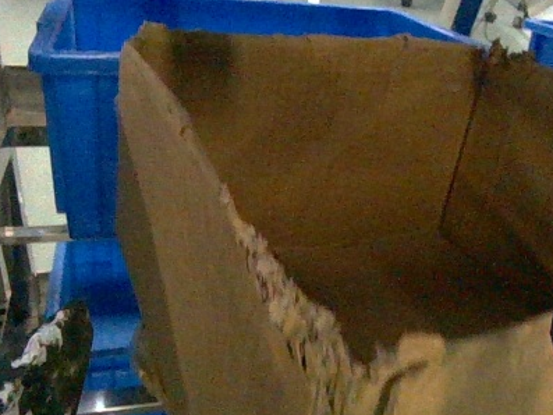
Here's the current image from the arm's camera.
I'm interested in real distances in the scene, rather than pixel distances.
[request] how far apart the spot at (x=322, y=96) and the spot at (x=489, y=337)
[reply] 13.0 inches
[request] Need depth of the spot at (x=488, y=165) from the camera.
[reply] 19.9 inches
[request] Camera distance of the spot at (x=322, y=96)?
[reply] 17.4 inches
